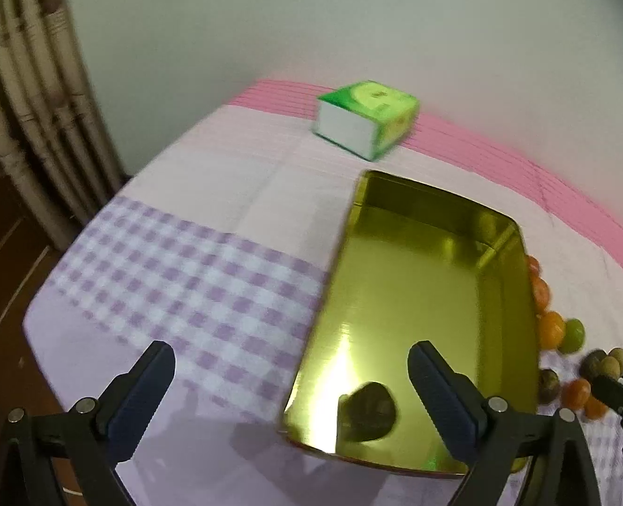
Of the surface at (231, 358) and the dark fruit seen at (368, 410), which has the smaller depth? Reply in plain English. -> The dark fruit seen at (368, 410), by the look of it.
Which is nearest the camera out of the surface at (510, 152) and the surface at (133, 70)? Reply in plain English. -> Pretty sure it's the surface at (510, 152).
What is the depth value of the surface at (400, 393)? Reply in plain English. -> Maybe 18.8 centimetres.
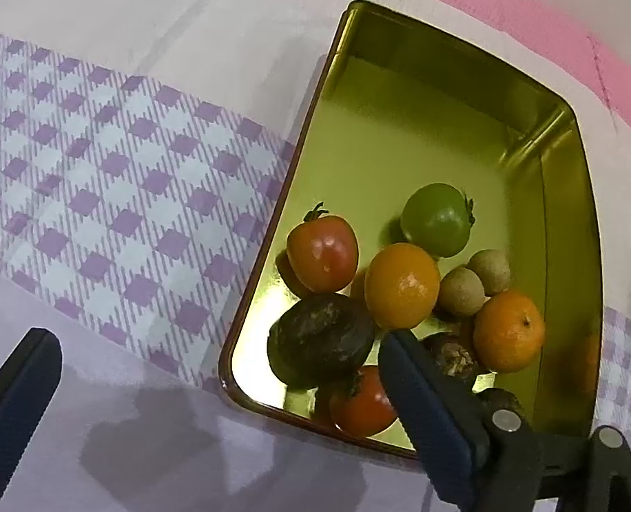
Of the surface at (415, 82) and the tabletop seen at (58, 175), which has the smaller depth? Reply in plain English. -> The tabletop seen at (58, 175), by the look of it.
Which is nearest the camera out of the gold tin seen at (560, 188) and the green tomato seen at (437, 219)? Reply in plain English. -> Pretty sure it's the green tomato.
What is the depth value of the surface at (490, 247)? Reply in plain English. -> Maybe 23.8 centimetres.
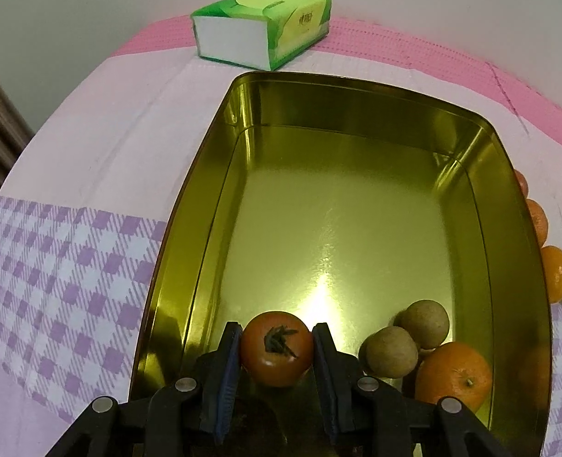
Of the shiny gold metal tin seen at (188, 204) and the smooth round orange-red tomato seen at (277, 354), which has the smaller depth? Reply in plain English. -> The smooth round orange-red tomato, by the look of it.
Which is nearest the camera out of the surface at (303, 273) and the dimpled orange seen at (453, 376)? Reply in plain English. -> Pretty sure it's the dimpled orange seen at (453, 376).
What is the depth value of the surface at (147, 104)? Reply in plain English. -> Maybe 22.5 centimetres.
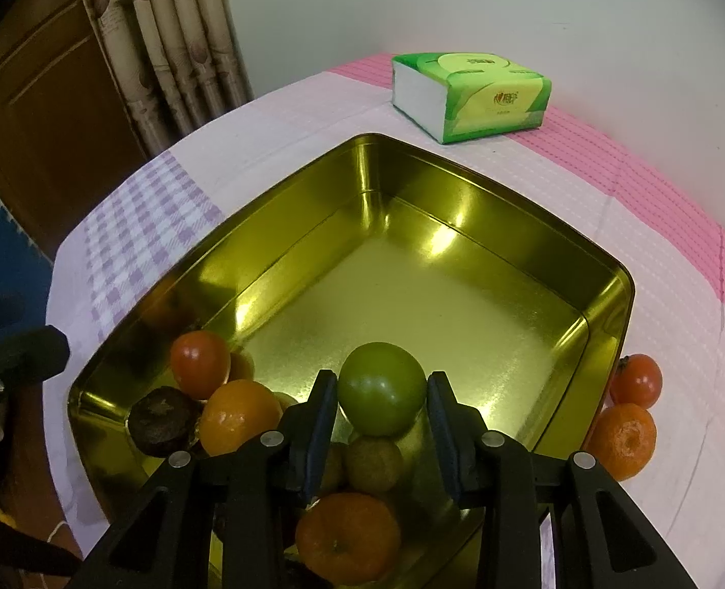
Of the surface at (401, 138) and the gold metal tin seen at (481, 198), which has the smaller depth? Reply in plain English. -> The gold metal tin seen at (481, 198), by the look of it.
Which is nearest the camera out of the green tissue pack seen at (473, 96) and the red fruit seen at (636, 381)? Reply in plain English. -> Pretty sure it's the red fruit.
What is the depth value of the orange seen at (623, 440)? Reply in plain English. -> Maybe 8.9 centimetres.
